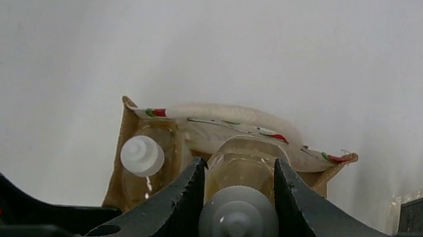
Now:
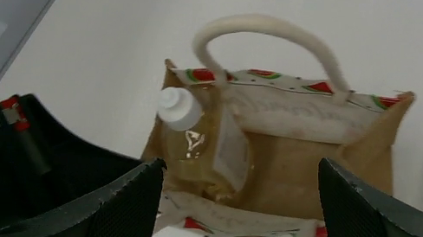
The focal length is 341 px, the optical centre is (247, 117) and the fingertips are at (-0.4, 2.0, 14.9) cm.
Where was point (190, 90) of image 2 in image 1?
[153, 134]
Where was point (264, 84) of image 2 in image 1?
[223, 124]
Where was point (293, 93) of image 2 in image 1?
[249, 135]
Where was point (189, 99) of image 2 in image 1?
[155, 149]
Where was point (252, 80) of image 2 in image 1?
[211, 120]
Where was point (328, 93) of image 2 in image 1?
[284, 141]
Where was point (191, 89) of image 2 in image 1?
[151, 129]
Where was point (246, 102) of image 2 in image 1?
[200, 132]
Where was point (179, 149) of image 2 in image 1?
[138, 190]
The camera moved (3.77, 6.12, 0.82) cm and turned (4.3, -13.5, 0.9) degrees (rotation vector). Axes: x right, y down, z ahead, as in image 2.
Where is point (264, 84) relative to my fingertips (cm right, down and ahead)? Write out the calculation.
Match in image 1: (223, 124)
Lens distortion: small
Corrected for the turn = (223, 124) rotated by (-4.3, 13.5, -0.9) degrees = (304, 150)
Parallax in y = 150 - 84 = 66 px
Pixels from centre = 150 - 117 = 33 px
Depth = (focal length * move down - pixels from centre * move ahead) / parallax = (341 * 6.12 - 33 * 0.82) / 66 = (2086.92 - 27.06) / 66 = 2059.86 / 66 = 31.2 cm
Right of the camera = (x - centre x) * depth / focal length = (264 - 247) * 31.2 / 341 = 1.6 cm
Down from the camera = (y - centre y) * depth / focal length = (84 - 117) * 31.2 / 341 = -3.0 cm
From the fingertips = (right, down, depth) - fingertips = (1.6, -3.0, 31.2) - (-0.4, 2.0, 14.9) = (2.0, -5.0, 16.3) cm
Between the fingers? no
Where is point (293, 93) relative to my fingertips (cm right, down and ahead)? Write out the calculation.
Match in image 1: (249, 135)
Lens distortion: small
Corrected for the turn = (249, 135) rotated by (-4.3, 13.5, -0.9) degrees = (332, 161)
Parallax in y = 161 - 93 = 68 px
Pixels from centre = 161 - 117 = 44 px
Depth = (focal length * move down - pixels from centre * move ahead) / parallax = (341 * 6.12 - 44 * 0.82) / 68 = (2086.92 - 36.08) / 68 = 2050.84 / 68 = 30.2 cm
Right of the camera = (x - centre x) * depth / focal length = (293 - 247) * 30.2 / 341 = 4.1 cm
Down from the camera = (y - centre y) * depth / focal length = (93 - 117) * 30.2 / 341 = -2.1 cm
From the fingertips = (right, down, depth) - fingertips = (4.1, -2.1, 30.2) - (-0.4, 2.0, 14.9) = (4.5, -4.1, 15.3) cm
Between the fingers? no
